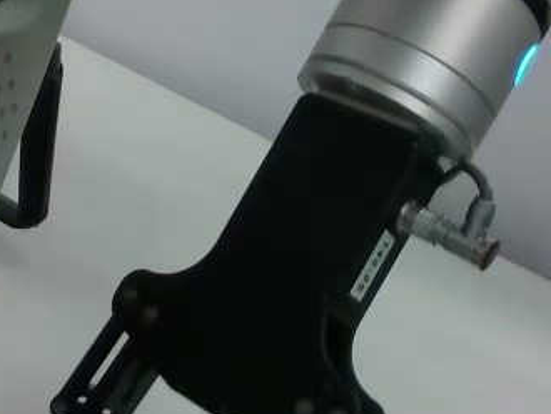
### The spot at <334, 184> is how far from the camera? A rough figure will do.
Around 281 mm.

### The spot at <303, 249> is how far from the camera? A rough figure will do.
Maybe 278 mm.

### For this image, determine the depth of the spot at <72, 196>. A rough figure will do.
The spot at <72, 196> sits about 596 mm away.

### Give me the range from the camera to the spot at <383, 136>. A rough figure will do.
Approximately 282 mm.

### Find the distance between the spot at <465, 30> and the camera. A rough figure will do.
Depth: 280 mm.

